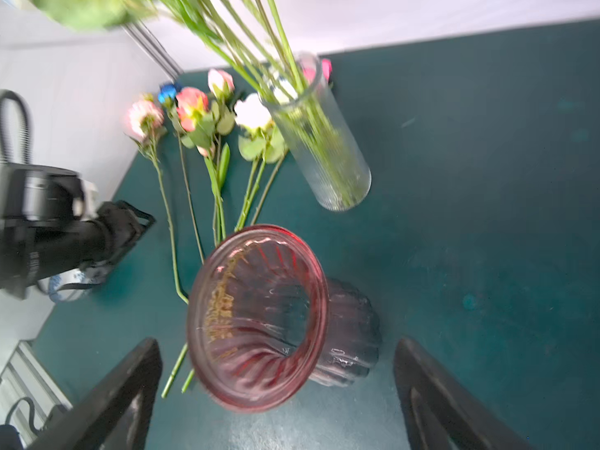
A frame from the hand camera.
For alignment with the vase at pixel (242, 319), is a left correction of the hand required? Yes
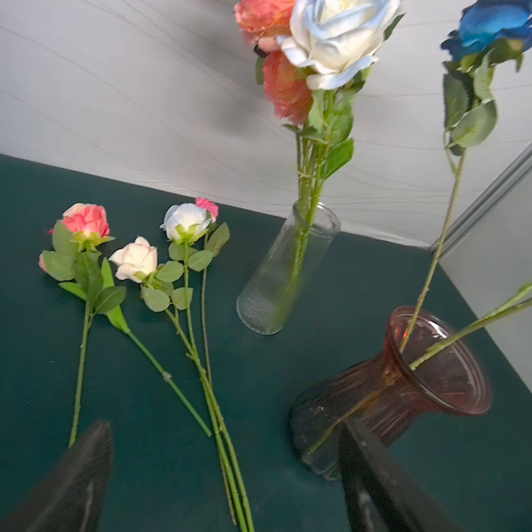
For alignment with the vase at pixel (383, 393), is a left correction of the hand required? No
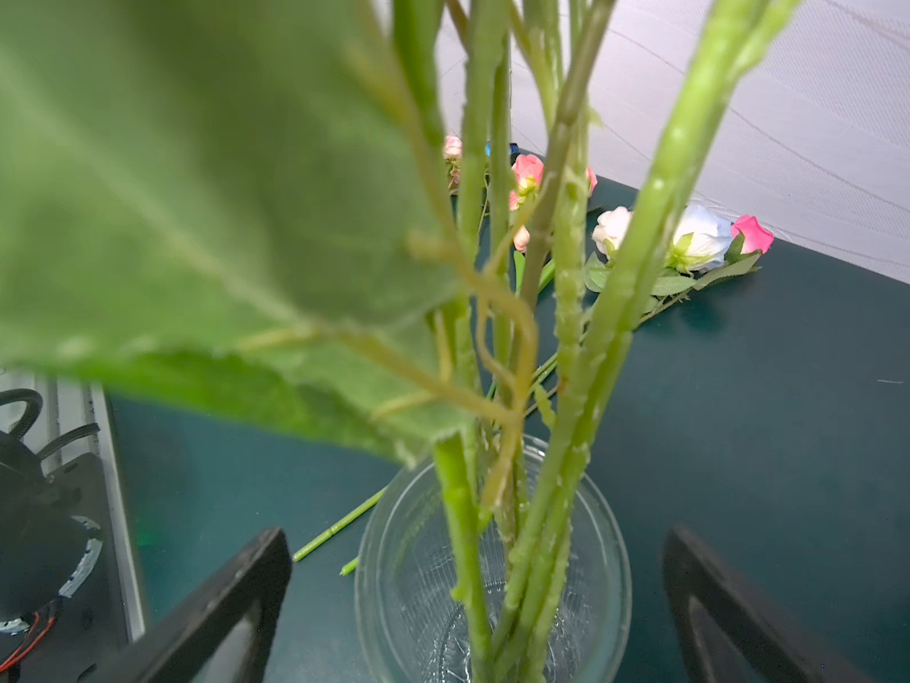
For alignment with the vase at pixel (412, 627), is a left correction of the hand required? Yes
